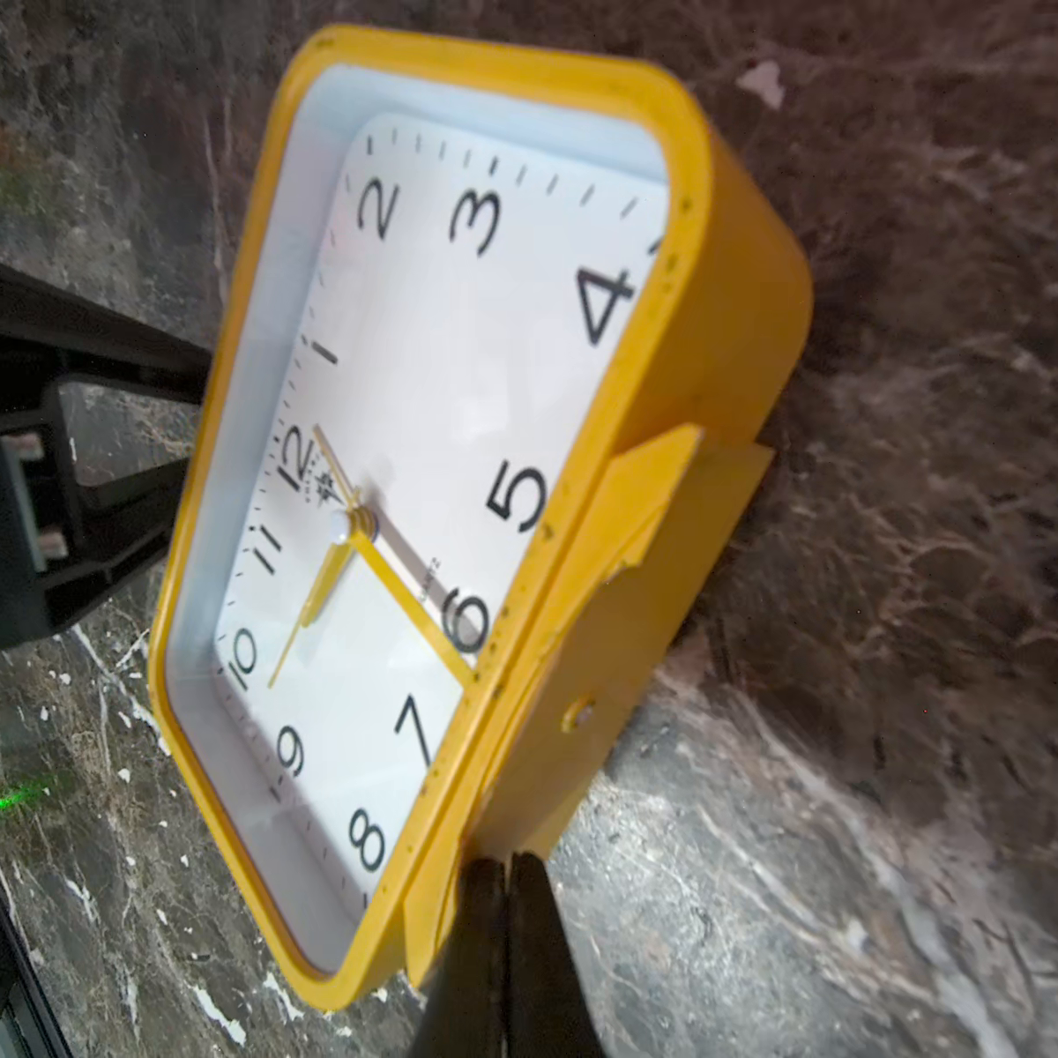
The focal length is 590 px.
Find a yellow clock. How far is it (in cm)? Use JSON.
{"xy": [520, 292], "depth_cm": 9.7}
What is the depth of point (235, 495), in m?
0.14
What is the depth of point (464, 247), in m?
0.10
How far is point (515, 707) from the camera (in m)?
0.08
